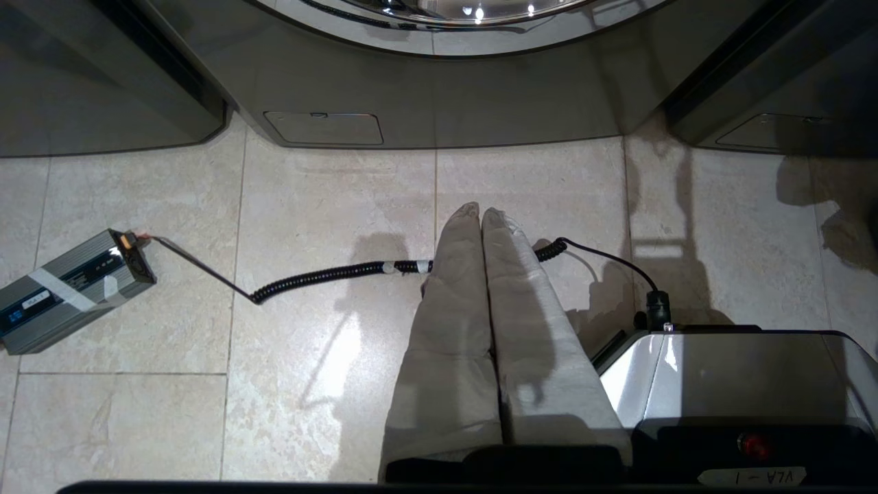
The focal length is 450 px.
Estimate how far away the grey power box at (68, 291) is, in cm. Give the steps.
Actual size ≈ 10.8 cm
Opposite edges: (51, 261), (86, 323)
Apparent size = sqrt((86 - 51)^2 + (323 - 261)^2) = 71 px
Distance from the camera = focal length * actual size / apparent size = 450 * 10.8 / 71 = 68.5 cm
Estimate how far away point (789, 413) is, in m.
0.496
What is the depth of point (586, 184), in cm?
78.0
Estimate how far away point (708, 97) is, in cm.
66.6
